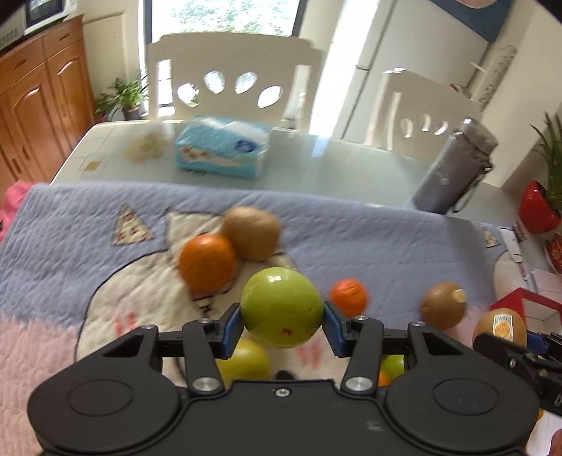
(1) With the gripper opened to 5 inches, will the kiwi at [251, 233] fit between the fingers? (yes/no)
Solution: yes
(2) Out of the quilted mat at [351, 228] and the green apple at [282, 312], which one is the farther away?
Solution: quilted mat
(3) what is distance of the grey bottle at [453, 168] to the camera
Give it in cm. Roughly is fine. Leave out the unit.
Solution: 33
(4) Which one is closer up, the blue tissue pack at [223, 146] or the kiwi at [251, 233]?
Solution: kiwi
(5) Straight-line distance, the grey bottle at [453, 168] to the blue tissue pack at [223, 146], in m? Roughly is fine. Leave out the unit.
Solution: 0.35
